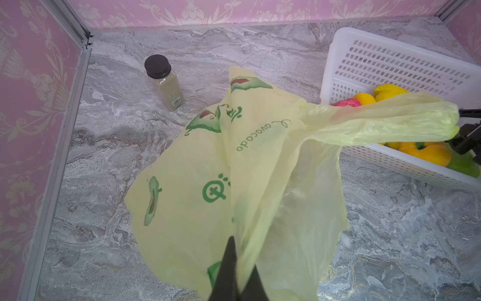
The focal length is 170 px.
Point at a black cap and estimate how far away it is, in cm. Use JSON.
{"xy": [157, 66], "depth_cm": 30.2}
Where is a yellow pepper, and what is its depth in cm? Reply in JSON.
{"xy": [433, 152], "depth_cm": 31.2}
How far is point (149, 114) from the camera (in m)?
0.386
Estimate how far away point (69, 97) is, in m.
0.438
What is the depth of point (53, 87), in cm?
40.2
